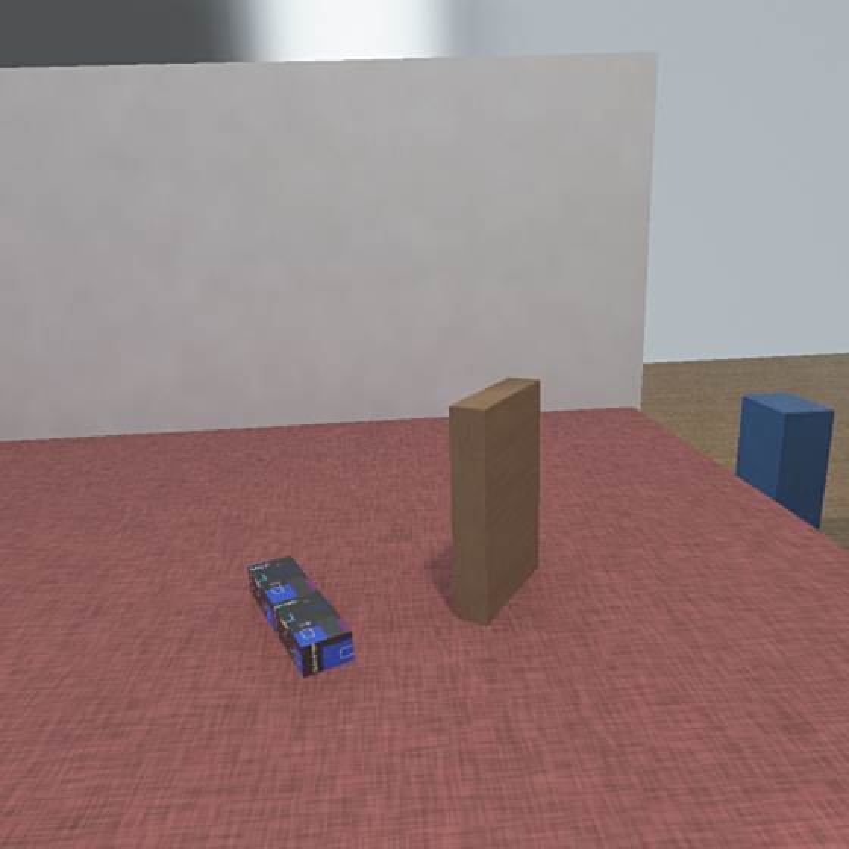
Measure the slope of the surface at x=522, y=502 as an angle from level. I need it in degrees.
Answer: 90°.
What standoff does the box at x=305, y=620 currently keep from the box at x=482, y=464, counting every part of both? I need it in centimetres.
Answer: 8.4 cm.
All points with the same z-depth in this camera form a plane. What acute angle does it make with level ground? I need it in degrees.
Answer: 74°.
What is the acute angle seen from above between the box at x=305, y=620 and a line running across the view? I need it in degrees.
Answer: 61°.
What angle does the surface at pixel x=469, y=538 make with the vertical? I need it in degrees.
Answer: 0°.
